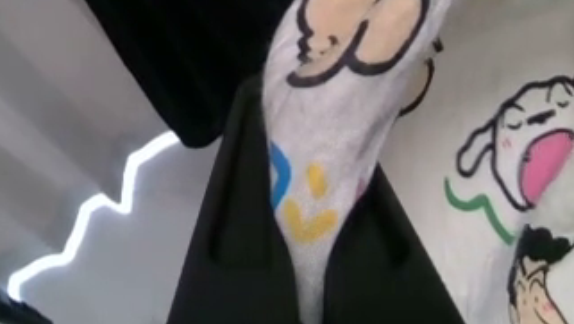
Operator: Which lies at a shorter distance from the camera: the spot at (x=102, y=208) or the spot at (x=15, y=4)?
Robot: the spot at (x=15, y=4)
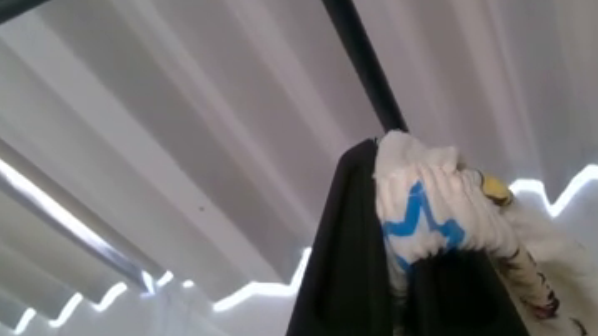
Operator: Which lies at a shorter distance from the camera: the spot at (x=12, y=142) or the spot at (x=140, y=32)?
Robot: the spot at (x=140, y=32)
